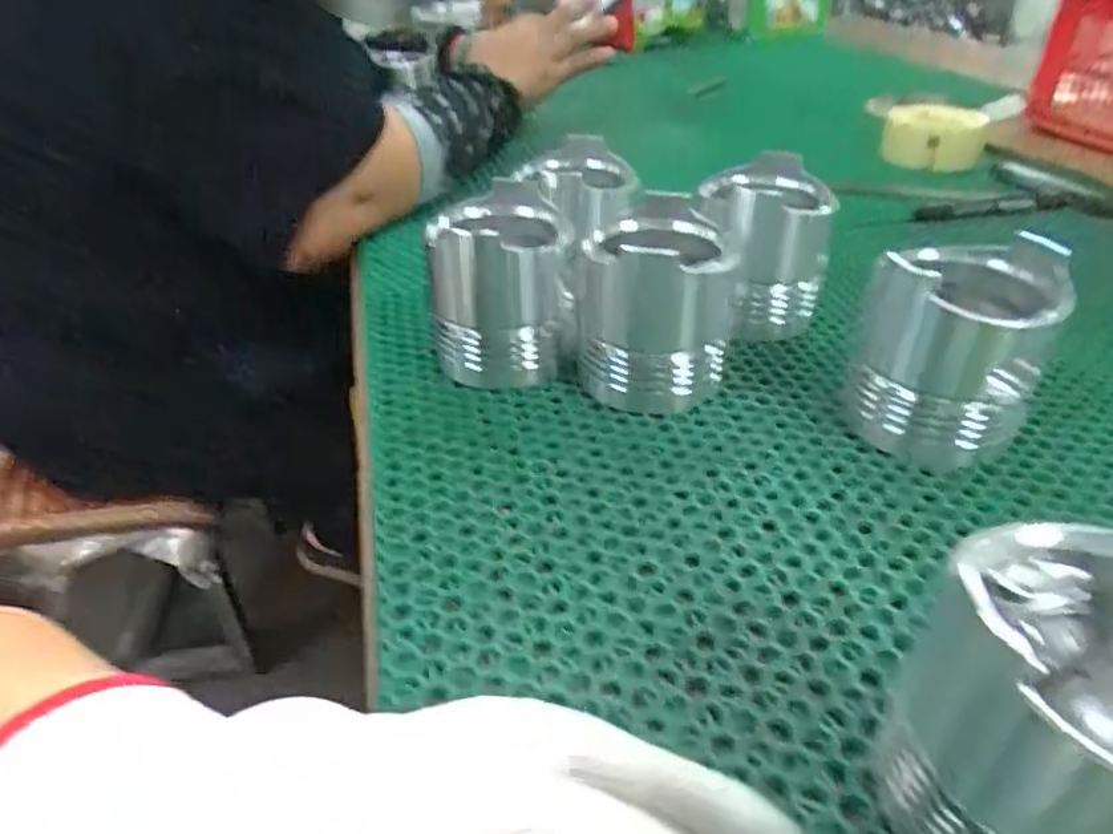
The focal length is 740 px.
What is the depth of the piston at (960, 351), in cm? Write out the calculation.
Opposite edges: (958, 244), (958, 469)
True span ~ 11.5 cm
Span in the image = 469 - 244 = 225 px
Depth = focal length * true span / span in the image = 740 * 11.5 / 225 = 37.8 cm
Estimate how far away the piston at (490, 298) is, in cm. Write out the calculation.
Opposite edges: (499, 180), (498, 389)
True span ~ 12.8 cm
Span in the image = sqrt((499 - 498)**2 + (389 - 180)**2) = 209 px
Depth = focal length * true span / span in the image = 740 * 12.8 / 209 = 45.3 cm
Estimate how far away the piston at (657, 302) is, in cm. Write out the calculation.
Opposite edges: (657, 192), (657, 414)
True span ~ 12.9 cm
Span in the image = 414 - 192 = 222 px
Depth = focal length * true span / span in the image = 740 * 12.9 / 222 = 43.0 cm
